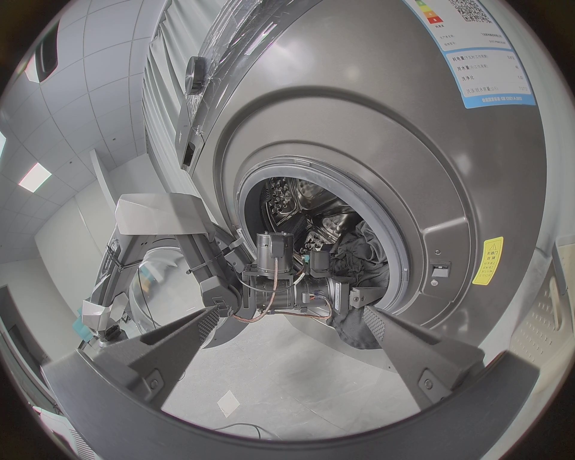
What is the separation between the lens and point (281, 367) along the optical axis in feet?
1.645

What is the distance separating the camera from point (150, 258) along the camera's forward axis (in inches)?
12.64

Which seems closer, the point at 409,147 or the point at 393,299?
the point at 409,147

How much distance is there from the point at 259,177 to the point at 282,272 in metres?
0.138

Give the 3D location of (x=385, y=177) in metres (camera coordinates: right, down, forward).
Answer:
(0.083, -0.045, 0.114)

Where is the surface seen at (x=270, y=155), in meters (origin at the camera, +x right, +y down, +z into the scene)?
(-0.021, -0.093, 0.183)

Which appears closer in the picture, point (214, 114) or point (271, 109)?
point (271, 109)

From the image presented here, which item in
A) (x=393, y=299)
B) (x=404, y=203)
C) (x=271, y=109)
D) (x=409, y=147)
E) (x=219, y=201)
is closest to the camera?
(x=409, y=147)

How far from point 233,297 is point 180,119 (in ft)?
1.215

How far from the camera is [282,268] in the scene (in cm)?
21.5

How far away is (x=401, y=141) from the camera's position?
88 mm

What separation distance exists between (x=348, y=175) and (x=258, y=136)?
120 mm

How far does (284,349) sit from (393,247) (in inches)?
26.48

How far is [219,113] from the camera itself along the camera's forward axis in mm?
172

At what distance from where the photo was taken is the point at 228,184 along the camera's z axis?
29.2 cm

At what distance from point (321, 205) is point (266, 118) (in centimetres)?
43.9

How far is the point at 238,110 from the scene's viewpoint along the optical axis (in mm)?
154

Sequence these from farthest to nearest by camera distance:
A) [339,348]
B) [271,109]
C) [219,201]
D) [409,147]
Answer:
[339,348] > [219,201] > [271,109] > [409,147]

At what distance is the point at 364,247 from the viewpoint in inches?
12.86

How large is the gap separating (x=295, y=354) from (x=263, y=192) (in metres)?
0.632

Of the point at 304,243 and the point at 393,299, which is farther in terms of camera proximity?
the point at 304,243

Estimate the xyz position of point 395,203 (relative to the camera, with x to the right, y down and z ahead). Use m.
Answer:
(0.096, -0.024, 0.122)

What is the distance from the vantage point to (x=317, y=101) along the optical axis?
106 millimetres
